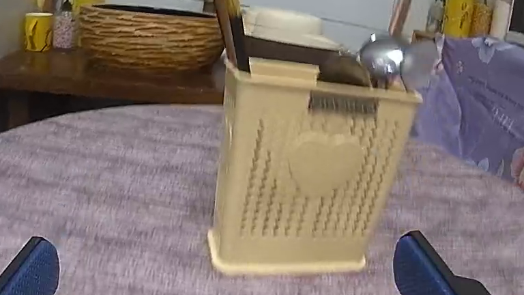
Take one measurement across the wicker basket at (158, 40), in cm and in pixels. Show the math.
Actual span ≈ 13.6 cm
Opposite edges: (147, 70), (153, 8)
Apparent span = √((153 - 147)² + (70 - 8)²) = 62 px
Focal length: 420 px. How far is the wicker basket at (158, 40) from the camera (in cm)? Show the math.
Depth = focal length × actual span / apparent span = 420 × 13.6 / 62 = 92.1 cm
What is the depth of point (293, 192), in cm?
29.4
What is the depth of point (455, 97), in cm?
106.6
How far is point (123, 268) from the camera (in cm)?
29.5
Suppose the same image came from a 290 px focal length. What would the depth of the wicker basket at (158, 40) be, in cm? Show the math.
Depth = focal length × actual span / apparent span = 290 × 13.6 / 62 = 63.6 cm
